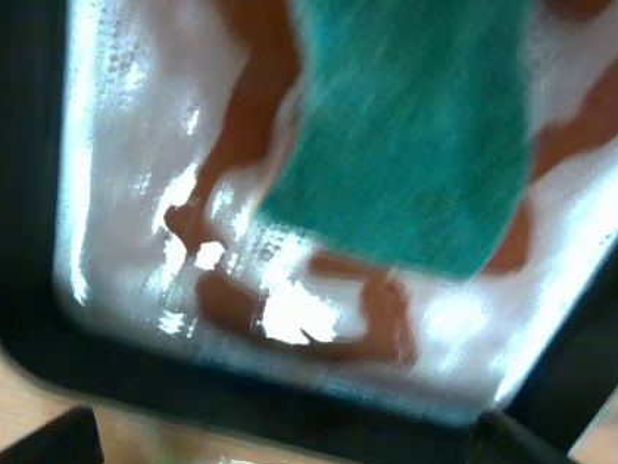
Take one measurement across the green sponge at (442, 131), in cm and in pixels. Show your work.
Physical span ≈ 6.0 cm
Opposite edges: (300, 111), (528, 144)
Span in pixels = √((528 − 300)² + (144 − 111)²) = 230 px
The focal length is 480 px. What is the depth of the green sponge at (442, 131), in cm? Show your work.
Distance from the camera = focal length × physical span ÷ span in pixels = 480 × 6.0 ÷ 230 = 12.5 cm
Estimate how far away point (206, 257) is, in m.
0.163
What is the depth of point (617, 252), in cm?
15.1
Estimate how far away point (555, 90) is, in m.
0.134
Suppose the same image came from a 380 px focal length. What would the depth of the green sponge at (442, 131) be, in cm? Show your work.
Distance from the camera = focal length × physical span ÷ span in pixels = 380 × 6.0 ÷ 230 = 9.9 cm
